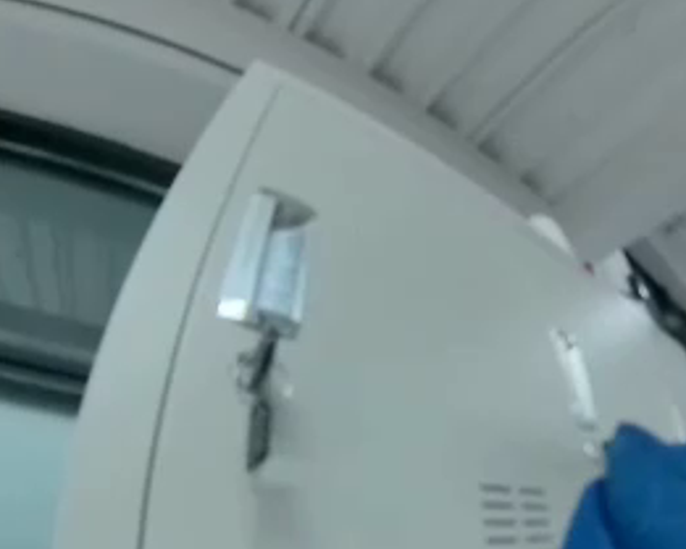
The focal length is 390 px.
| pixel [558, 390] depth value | 11.9 inches |
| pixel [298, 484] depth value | 6.4 inches |
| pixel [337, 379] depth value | 8.2 inches |
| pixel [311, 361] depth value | 8.2 inches |
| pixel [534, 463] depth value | 9.2 inches |
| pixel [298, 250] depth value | 10.0 inches |
